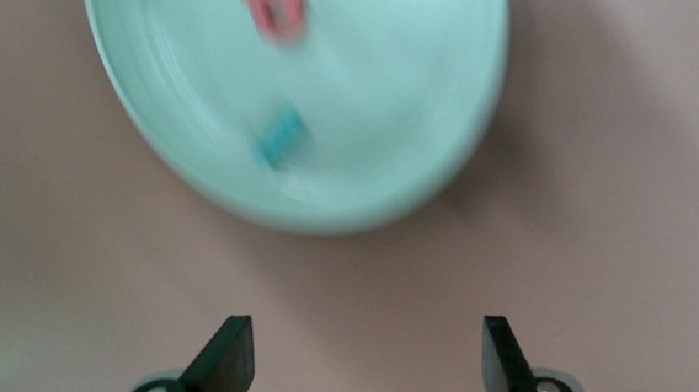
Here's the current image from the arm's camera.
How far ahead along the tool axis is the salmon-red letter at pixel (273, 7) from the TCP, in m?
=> Approximately 0.077 m.
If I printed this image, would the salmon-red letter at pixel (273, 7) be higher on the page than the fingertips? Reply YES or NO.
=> YES.
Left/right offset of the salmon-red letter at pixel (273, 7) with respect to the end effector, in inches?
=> Looks like 2.0 in to the left.
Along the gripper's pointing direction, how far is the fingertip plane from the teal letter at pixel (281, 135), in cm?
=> Looks like 9.4 cm.
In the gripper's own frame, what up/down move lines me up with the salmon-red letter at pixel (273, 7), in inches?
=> You'd move 5.0 in up.
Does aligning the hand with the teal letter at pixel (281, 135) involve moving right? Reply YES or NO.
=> NO
